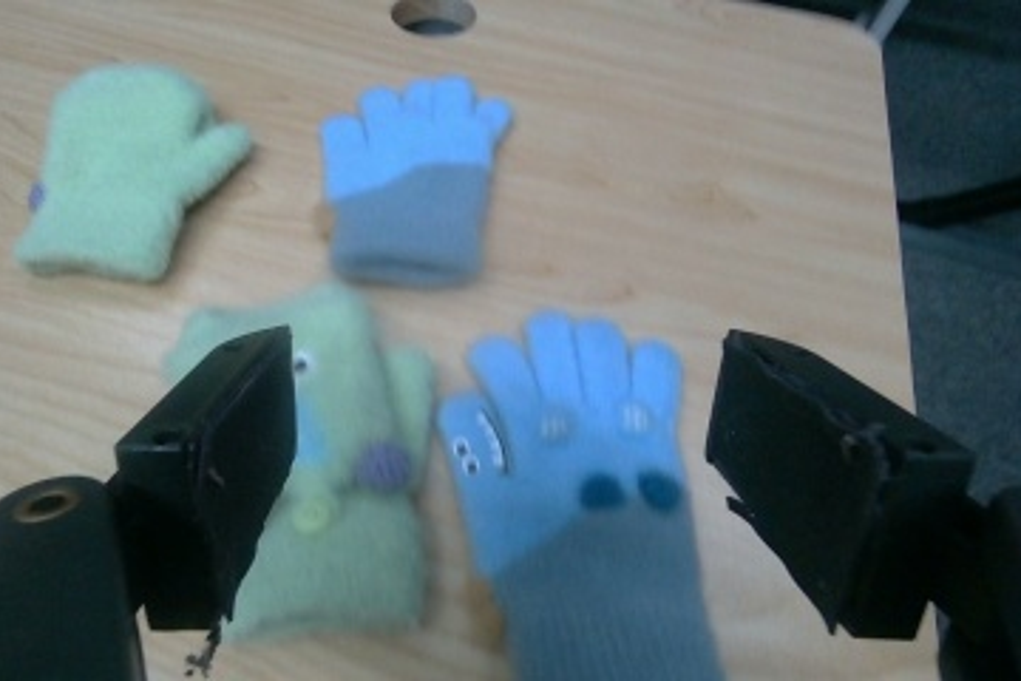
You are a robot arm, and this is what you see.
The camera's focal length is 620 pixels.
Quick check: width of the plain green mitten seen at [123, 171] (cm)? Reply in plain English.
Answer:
The span of the plain green mitten seen at [123, 171] from edge to edge is 7.2 cm.
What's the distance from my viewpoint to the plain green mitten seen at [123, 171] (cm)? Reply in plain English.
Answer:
The depth of the plain green mitten seen at [123, 171] is 25.0 cm.
